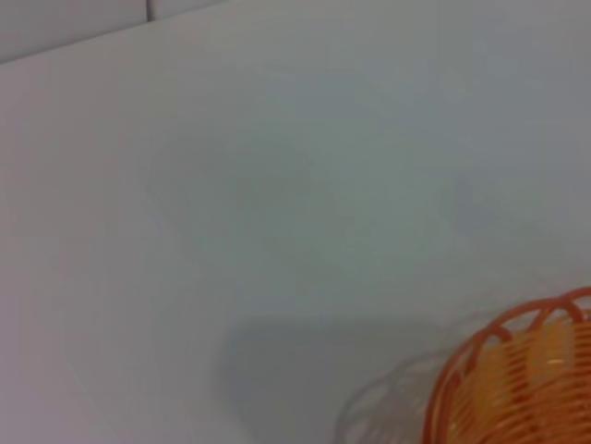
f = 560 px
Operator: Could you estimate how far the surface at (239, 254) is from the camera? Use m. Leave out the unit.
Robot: 0.265
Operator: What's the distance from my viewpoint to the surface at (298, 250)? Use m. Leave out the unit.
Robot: 0.271
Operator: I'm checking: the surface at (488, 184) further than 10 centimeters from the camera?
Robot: Yes.
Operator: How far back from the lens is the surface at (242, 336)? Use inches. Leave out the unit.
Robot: 9.4
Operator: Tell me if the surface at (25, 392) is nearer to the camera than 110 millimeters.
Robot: No.
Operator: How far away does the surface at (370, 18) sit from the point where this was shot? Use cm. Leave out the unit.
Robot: 40.7
